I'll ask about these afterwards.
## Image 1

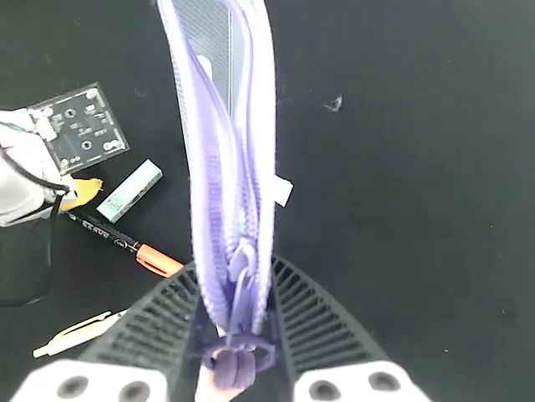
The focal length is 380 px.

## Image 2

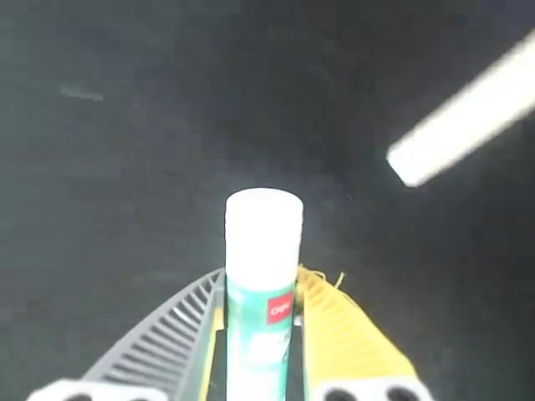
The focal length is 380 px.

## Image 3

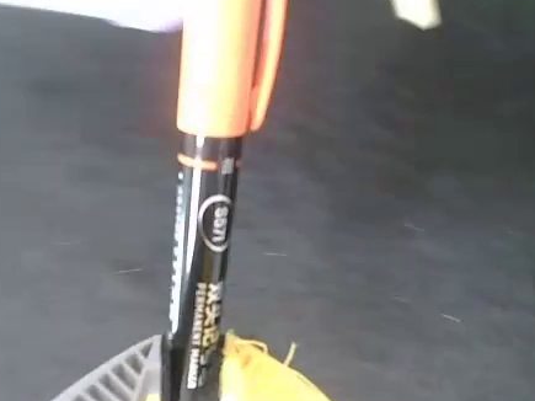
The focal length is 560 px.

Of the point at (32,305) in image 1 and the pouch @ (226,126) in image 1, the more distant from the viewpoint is the point at (32,305) in image 1.
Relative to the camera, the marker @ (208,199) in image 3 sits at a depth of 104 mm.
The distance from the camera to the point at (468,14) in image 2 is 140 mm.
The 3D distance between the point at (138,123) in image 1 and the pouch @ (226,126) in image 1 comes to 264 mm.
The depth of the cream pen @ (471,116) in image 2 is 150 mm.
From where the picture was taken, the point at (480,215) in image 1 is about 369 mm away.
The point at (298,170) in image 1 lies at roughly 354 mm from the camera.
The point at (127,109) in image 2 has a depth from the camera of 173 mm.
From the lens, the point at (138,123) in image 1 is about 345 mm away.
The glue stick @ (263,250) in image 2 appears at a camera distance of 114 mm.
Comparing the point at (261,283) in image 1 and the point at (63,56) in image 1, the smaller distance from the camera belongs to the point at (261,283) in image 1.
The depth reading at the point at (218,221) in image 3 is 105 mm.
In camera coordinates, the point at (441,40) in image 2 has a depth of 144 mm.
